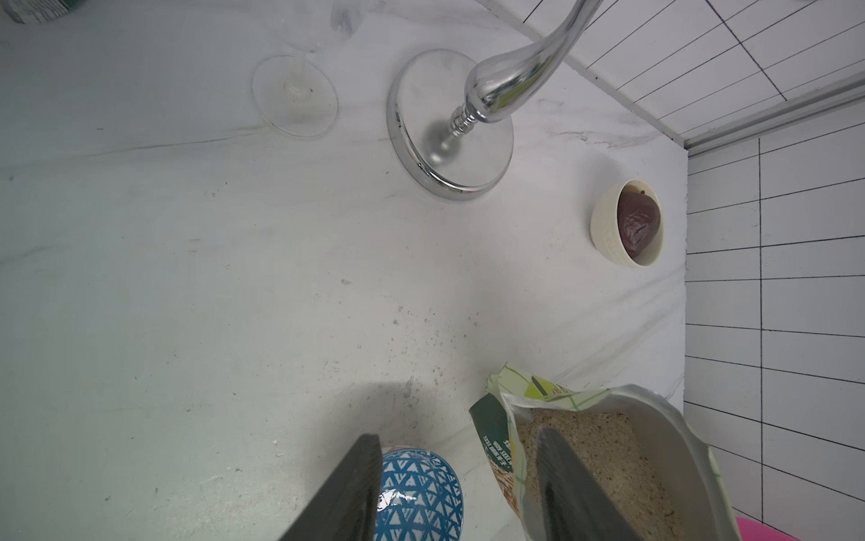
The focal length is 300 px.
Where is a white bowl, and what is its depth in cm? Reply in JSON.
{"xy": [605, 220], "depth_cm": 38.8}
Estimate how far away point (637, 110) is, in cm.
52.1
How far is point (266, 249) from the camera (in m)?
0.25
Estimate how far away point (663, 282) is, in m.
0.53
